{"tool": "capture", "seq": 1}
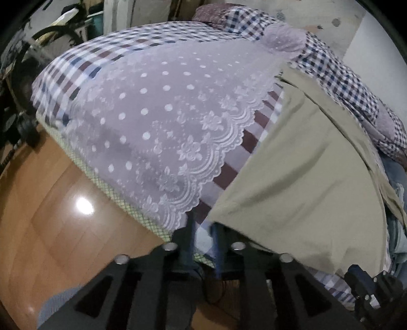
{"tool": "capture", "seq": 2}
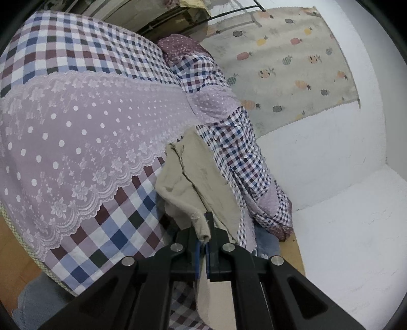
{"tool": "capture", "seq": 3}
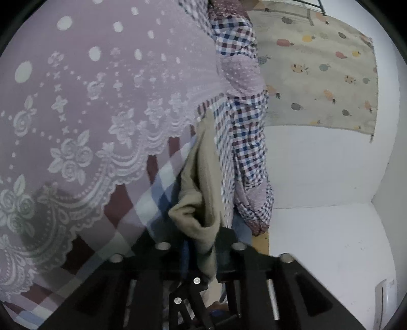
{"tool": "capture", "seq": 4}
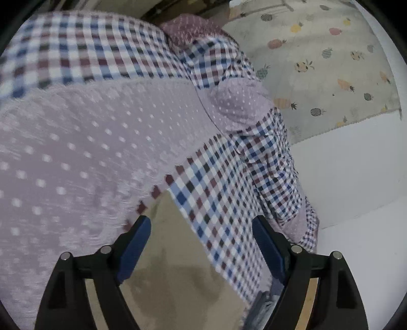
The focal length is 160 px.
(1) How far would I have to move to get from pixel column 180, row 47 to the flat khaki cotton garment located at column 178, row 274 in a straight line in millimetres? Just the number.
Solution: 736
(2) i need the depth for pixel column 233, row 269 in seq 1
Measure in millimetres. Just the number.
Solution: 67
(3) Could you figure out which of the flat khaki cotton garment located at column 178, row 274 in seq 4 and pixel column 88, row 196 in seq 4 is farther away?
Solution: flat khaki cotton garment located at column 178, row 274 in seq 4
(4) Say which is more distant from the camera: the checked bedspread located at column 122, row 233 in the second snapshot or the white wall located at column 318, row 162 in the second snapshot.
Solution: white wall
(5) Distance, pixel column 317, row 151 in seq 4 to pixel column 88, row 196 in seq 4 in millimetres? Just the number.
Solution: 1401
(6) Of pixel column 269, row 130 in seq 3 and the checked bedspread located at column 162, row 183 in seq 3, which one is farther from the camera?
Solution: pixel column 269, row 130 in seq 3
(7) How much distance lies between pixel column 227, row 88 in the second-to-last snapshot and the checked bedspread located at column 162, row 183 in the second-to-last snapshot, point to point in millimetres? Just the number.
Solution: 698
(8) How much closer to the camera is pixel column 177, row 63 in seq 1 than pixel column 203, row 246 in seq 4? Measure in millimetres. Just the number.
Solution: 144
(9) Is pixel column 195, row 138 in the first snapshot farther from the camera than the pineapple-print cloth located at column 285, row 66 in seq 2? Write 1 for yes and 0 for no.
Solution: 0
